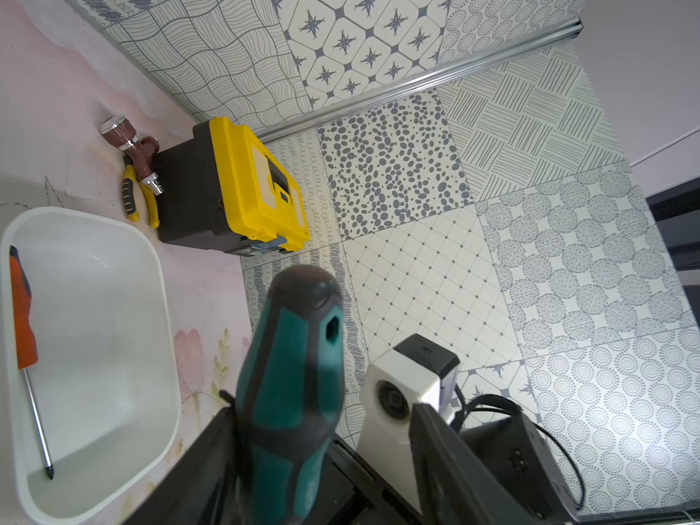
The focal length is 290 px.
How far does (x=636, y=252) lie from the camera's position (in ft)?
2.261

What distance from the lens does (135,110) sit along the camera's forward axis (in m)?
0.464

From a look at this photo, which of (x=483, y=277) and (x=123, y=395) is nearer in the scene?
(x=123, y=395)

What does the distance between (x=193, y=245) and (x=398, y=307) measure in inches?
19.10

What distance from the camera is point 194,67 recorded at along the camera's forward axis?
22.48 inches

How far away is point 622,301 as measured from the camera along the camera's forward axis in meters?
0.685

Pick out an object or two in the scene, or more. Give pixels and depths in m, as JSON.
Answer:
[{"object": "brown metal fitting", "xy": [130, 141], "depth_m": 0.396}, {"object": "storage box", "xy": [107, 340], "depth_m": 0.329}]

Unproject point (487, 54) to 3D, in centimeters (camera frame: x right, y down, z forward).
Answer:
(34.6, -49.8, 77.1)

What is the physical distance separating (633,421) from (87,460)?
93.8cm

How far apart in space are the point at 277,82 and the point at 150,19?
26.7 centimetres

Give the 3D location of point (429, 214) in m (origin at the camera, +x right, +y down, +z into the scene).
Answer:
(0.198, -0.115, 0.762)

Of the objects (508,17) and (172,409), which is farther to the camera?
(508,17)

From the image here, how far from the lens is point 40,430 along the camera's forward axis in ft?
0.807

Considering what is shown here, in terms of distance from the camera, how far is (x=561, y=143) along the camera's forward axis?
29.10 inches

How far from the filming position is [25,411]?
0.239 meters

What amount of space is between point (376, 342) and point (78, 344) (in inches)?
23.04

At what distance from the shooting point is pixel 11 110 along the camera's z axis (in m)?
0.276

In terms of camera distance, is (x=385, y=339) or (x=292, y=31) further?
(x=385, y=339)
